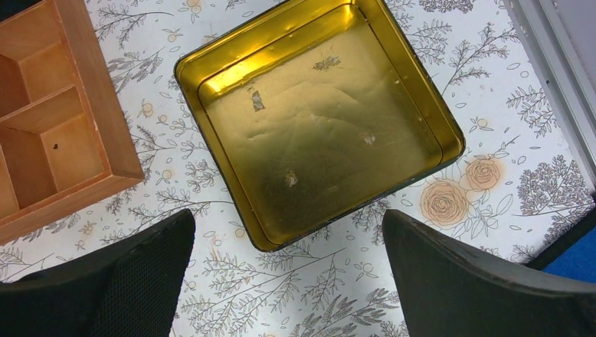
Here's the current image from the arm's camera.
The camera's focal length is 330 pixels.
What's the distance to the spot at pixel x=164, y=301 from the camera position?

4.4 inches

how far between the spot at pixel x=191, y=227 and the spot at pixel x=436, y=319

4.0 inches

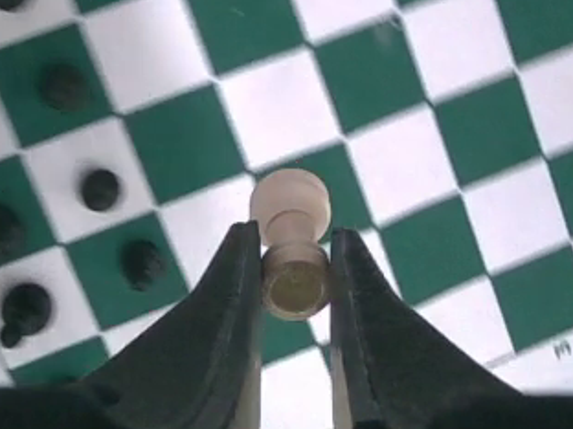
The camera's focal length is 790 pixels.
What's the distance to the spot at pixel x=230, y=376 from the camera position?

3.2 inches

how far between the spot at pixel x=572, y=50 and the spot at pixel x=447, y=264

3.8 inches

